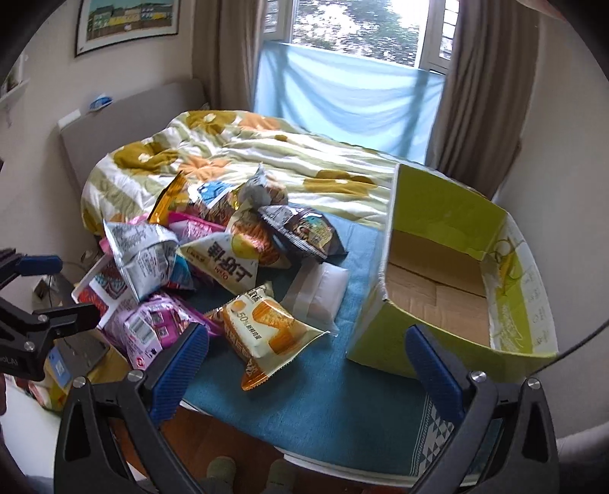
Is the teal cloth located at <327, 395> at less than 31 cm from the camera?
Yes.
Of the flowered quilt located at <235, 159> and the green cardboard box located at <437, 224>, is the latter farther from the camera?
No.
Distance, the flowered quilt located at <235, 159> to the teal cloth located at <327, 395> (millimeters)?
1058 mm.
